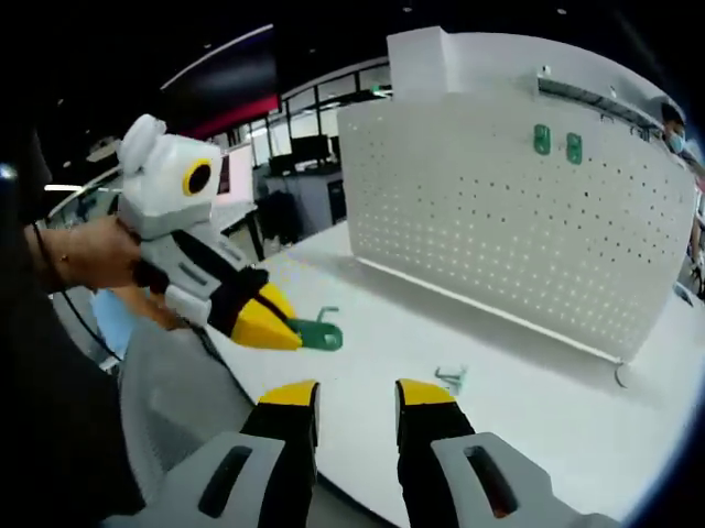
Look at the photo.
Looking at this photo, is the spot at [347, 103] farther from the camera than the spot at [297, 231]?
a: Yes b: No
a
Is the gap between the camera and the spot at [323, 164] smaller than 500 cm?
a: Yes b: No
a
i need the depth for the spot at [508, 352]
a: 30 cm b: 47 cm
a
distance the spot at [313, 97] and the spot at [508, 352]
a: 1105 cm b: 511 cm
b
